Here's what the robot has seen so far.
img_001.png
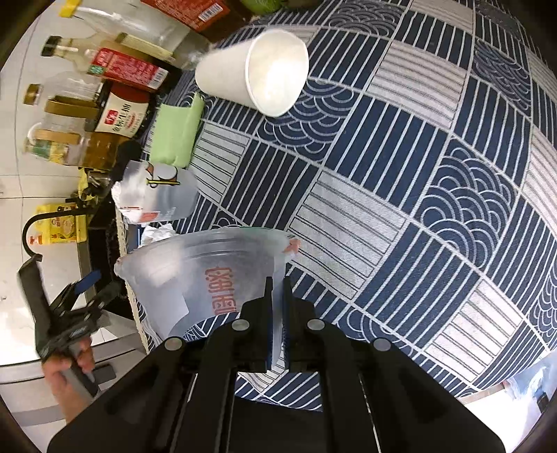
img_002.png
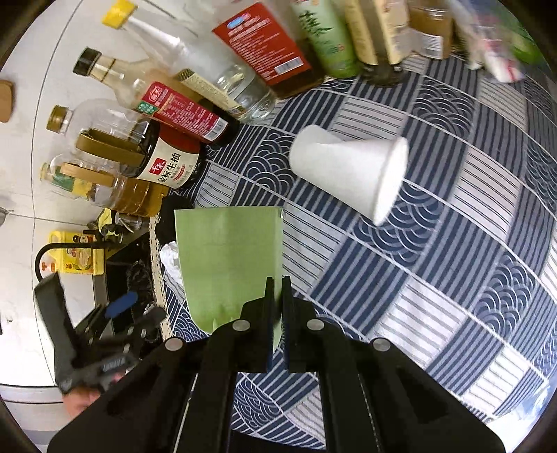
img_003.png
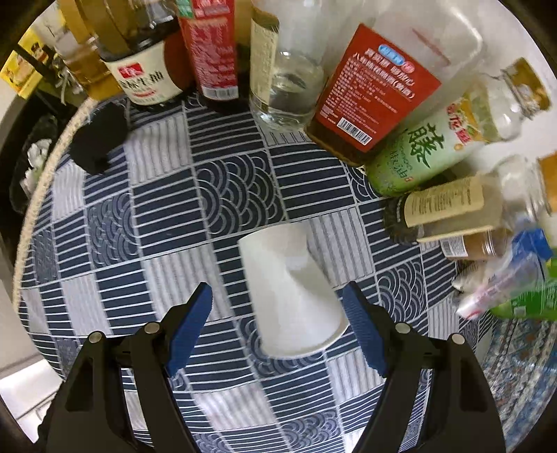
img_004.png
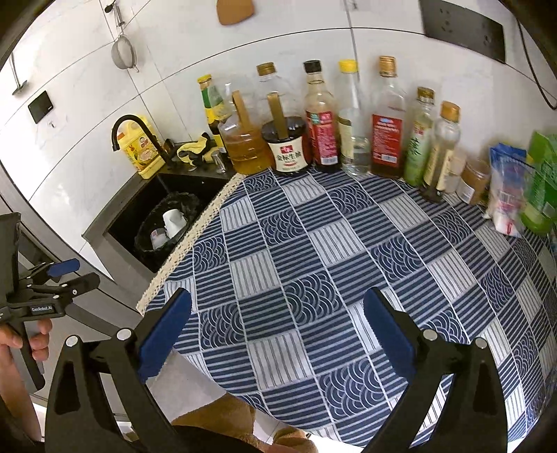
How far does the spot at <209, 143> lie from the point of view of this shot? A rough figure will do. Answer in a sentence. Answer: I'd say 0.63 metres.
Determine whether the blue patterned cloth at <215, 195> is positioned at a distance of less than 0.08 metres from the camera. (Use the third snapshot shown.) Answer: no
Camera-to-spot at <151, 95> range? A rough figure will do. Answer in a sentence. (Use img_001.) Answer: I'd estimate 0.27 metres.
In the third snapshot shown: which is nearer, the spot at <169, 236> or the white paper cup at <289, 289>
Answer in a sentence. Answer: The white paper cup at <289, 289> is nearer the lens.
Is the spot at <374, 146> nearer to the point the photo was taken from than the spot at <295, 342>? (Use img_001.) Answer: no
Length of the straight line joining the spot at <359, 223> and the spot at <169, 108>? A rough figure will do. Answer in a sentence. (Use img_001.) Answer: I'd say 0.26 metres.
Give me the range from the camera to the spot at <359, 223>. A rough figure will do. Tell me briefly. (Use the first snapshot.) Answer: 0.14 metres or so.
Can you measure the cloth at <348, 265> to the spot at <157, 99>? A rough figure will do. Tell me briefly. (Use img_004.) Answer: Around 0.83 metres, point to point.
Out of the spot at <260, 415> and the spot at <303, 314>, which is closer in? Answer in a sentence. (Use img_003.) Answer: The spot at <303, 314> is closest.
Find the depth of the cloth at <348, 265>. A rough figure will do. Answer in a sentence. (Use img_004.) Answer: The cloth at <348, 265> sits about 0.32 metres away.
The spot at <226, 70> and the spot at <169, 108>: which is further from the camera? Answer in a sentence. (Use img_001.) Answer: My answer is the spot at <169, 108>.
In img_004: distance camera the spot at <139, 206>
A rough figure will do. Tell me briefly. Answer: Roughly 0.69 metres from the viewpoint.
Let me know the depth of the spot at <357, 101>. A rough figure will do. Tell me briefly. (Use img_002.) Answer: 0.20 metres or so.
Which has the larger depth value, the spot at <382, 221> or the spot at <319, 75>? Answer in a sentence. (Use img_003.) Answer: It would be the spot at <382, 221>.
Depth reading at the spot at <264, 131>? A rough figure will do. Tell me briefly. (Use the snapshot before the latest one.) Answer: Around 0.20 metres.
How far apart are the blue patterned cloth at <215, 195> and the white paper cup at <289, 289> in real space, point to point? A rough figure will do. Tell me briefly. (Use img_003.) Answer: Somewhere around 0.11 metres.
